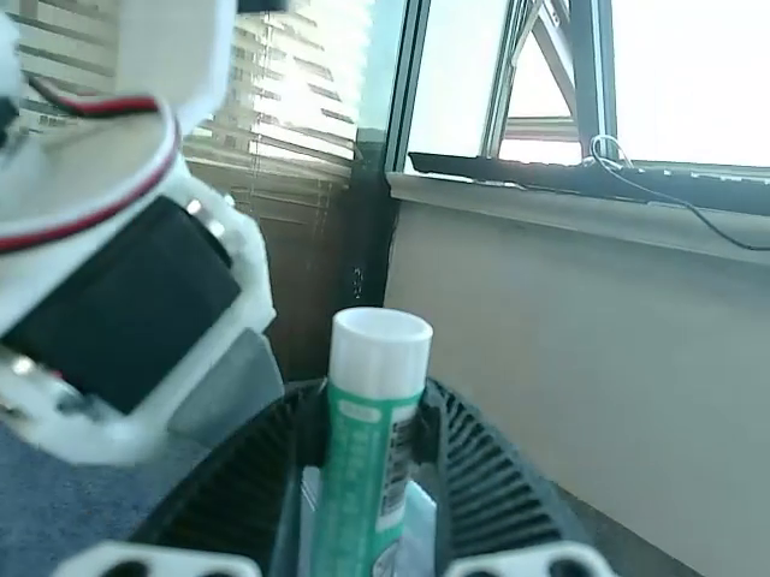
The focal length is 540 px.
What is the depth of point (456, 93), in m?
0.72
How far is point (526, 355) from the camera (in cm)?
54.6
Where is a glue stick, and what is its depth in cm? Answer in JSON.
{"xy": [380, 345], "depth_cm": 10.9}
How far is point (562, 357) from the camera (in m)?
0.51
